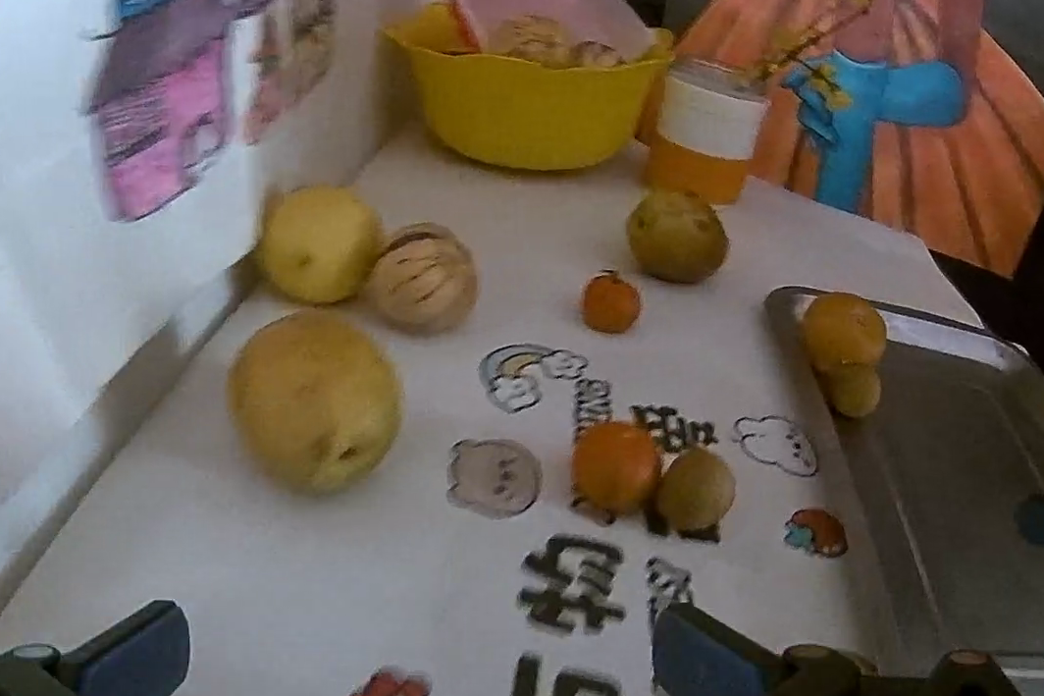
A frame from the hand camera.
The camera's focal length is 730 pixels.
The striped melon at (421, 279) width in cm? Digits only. 4.6
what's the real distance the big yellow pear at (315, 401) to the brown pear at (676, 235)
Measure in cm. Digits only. 24.6
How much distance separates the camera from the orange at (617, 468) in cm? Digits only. 23.4
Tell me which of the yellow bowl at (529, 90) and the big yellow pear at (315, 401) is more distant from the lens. yellow bowl
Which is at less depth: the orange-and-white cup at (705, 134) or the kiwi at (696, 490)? kiwi
